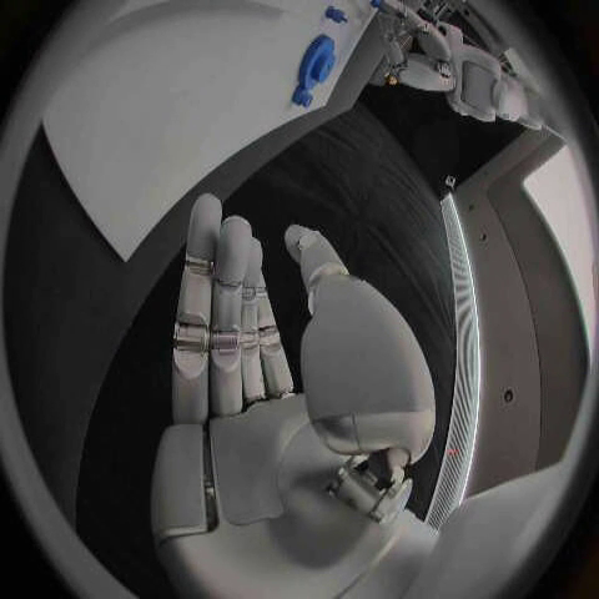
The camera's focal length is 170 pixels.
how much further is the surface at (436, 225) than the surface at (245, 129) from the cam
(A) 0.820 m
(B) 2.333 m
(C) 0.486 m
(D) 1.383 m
D

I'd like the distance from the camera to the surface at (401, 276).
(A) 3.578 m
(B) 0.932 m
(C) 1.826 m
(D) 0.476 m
B

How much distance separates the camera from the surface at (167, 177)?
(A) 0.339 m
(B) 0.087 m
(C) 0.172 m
B

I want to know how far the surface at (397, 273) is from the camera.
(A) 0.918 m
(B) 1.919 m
A

